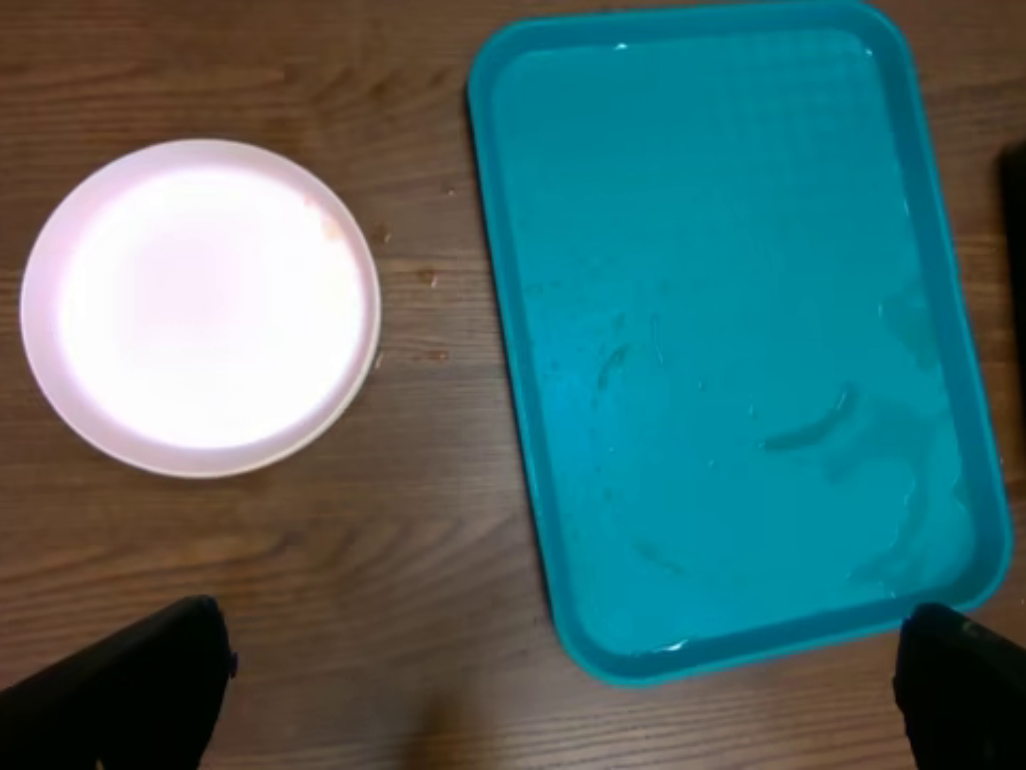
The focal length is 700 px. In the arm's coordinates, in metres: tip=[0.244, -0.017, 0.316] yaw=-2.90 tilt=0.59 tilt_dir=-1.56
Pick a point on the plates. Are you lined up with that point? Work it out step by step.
Plates: at (201, 306)
Where the gripper would land: (476, 504)
Gap right in the picture: about -0.159 m
Gap up in the picture: about 0.110 m
Picture right, in the arm's axes = (cos(yaw), sin(yaw)) = (cos(-2.90), sin(-2.90)) = (-0.971, -0.239)
Picture up, in the arm's axes = (-sin(yaw), cos(yaw)) = (0.239, -0.971)
Move = gap right * picture right + gap up * picture up = -0.159 * (-0.971, -0.239) + 0.110 * (0.239, -0.971) = (0.181, -0.069) m
New position = tip + move = (0.244, -0.017) + (0.181, -0.069) = (0.425, -0.086) m
Length of the move = sqrt(0.181^2 + (-0.069)^2) = 0.194 m
Lined up (within 0.02 m)? 0.194 >= 0.02, so no
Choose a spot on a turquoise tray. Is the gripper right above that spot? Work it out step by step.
Turquoise tray: at (732, 321)
Where the gripper would land: (476, 504)
Gap right in the picture: about 0.160 m
Gap up in the picture: about 0.117 m
Picture right, in the arm's axes = (cos(yaw), sin(yaw)) = (cos(-2.90), sin(-2.90)) = (-0.971, -0.239)
Picture up, in the arm's axes = (-sin(yaw), cos(yaw)) = (0.239, -0.971)
Move = gap right * picture right + gap up * picture up = 0.160 * (-0.971, -0.239) + 0.117 * (0.239, -0.971) = (-0.127, -0.152) m
New position = tip + move = (0.244, -0.017) + (-0.127, -0.152) = (0.117, -0.169) m
Length of the move = sqrt((-0.127)^2 + (-0.152)^2) = 0.198 m
Lined up (within 0.02 m)? 0.198 >= 0.02, so no
